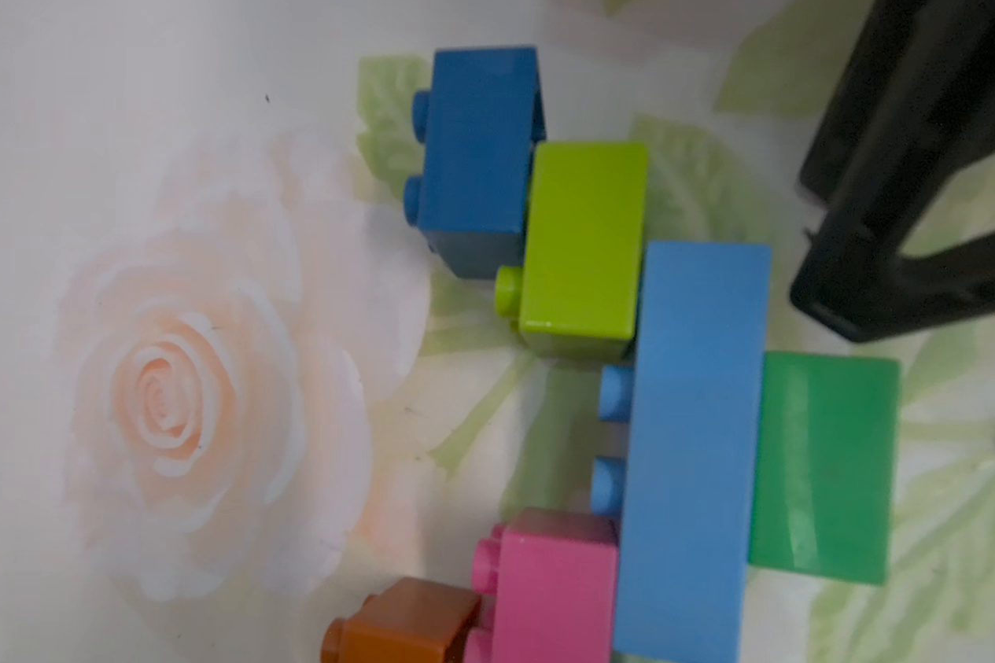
Query: Which sits closer to the frame's left border: the dark-green tip brick @ (819, 468) or the pink cube-like brick @ (547, 626)?
Result: the pink cube-like brick
Query: Which way in the image would the dark-green tip brick @ (819, 468) need to slide to cover the dark-blue brick @ (478, 152), right or left?
Result: left
Query: Treated as a south-up map, would the dark-blue brick @ (478, 152) lie to the south of the pink cube-like brick @ (547, 626)?
Result: yes
